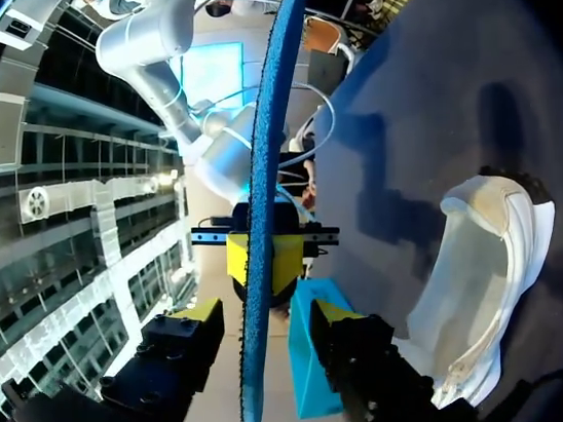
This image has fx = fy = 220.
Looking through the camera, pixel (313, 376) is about 365 mm away.
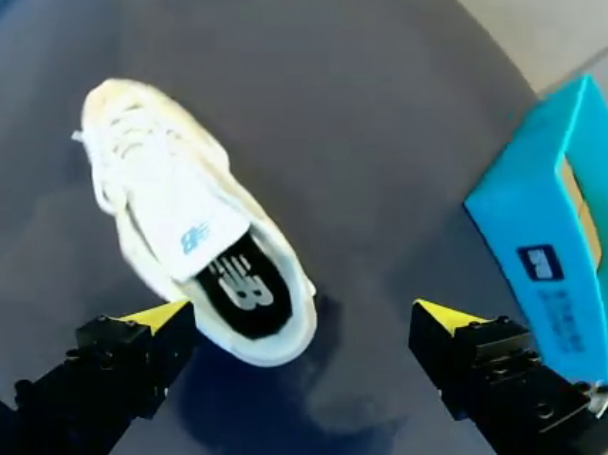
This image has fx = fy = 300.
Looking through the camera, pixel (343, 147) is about 305 mm away.
